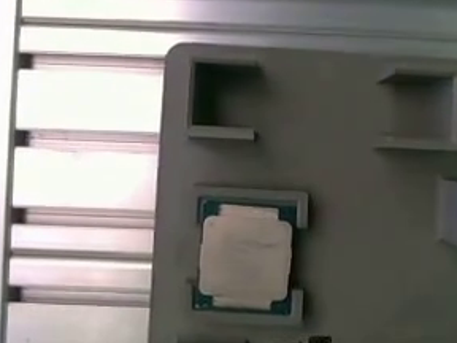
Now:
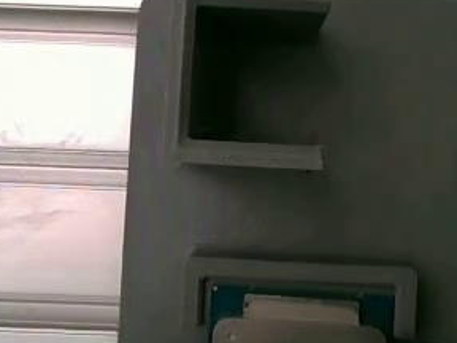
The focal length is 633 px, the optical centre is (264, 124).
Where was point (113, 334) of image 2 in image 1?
[151, 228]
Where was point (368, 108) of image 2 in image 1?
[286, 109]
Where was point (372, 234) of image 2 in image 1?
[288, 175]
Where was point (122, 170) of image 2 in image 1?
[156, 143]
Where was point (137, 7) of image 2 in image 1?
[164, 55]
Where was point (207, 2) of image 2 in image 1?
[200, 59]
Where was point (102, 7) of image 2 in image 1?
[144, 54]
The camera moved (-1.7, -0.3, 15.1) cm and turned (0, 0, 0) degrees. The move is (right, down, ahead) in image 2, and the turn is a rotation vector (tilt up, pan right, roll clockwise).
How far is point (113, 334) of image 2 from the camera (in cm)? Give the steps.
Same point in image 1: (151, 228)
Lens distortion: small
With the camera's turn undone = (151, 228) rotated by (0, 0, 0) degrees = (151, 228)
Parallax in y = 228 - 334 = -106 px
Pixels from centre = 228 - 124 = 104 px
Depth = (focal length * move down - pixels from centre * move ahead) / parallax = (633 * (-0.3) - 104 * 15.1) / (-106) = (-189.9 - 1570.4) / (-106) = -1760.3 / (-106) = 16.6 cm
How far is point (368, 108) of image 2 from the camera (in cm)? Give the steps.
Same point in image 1: (286, 109)
Lens distortion: small
With the camera's turn undone = (286, 109) rotated by (0, 0, 0) degrees = (286, 109)
Parallax in x = 286 - 368 = -82 px
Pixels from centre = 286 - 264 = 22 px
Depth = (focal length * move right - pixels from centre * move ahead) / parallax = (633 * (-1.7) - 22 * 15.1) / (-82) = (-1076.1 - 332.2) / (-82) = -1408.3 / (-82) = 17.2 cm
